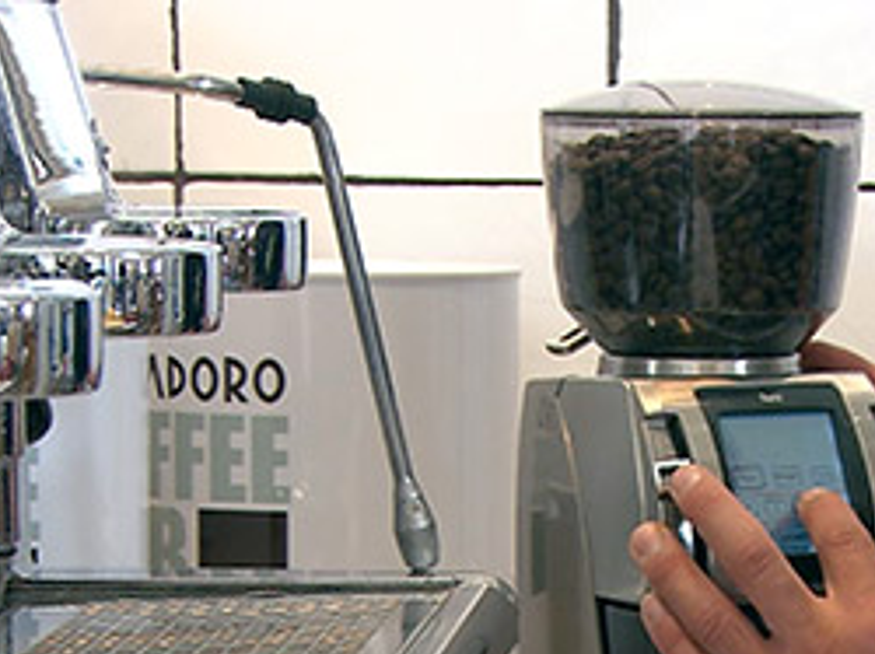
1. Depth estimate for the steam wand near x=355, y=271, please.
1.45 m.
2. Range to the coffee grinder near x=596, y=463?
1.47 m.
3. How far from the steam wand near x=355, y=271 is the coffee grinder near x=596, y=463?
0.12 m.
